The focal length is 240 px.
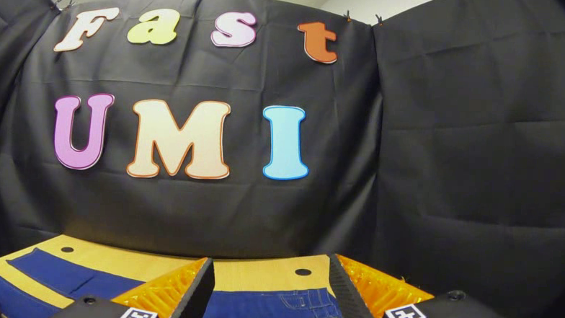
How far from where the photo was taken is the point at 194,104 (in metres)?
0.69

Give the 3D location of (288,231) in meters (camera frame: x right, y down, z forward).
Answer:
(0.024, 0.304, 0.810)

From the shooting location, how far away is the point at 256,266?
0.69 metres

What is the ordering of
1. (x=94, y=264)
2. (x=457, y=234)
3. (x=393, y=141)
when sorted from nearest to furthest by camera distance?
(x=94, y=264), (x=457, y=234), (x=393, y=141)

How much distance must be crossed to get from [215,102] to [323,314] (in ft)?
2.49

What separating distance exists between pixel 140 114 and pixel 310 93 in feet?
1.99

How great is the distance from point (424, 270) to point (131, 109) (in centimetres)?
129.7

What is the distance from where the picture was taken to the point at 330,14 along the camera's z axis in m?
0.87

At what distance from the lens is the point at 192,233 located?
68.8cm

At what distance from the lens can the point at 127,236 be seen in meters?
0.63

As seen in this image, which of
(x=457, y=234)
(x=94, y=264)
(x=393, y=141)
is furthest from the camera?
(x=393, y=141)

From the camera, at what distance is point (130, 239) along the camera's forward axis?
2.087ft

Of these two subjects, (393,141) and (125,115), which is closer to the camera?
(125,115)

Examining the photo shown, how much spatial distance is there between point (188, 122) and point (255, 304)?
2.059ft

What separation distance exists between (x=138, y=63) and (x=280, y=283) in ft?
3.08

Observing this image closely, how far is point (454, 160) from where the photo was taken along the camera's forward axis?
26.04 inches

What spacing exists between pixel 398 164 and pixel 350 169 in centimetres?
21.4

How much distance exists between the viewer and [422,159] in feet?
2.58

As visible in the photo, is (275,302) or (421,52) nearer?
(275,302)

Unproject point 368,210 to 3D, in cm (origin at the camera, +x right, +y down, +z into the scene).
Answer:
(39.2, 26.3, 97.1)

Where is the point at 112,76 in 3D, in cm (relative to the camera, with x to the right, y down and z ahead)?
(-58.6, -32.3, 58.5)

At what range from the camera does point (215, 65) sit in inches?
28.05

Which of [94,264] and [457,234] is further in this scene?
[457,234]
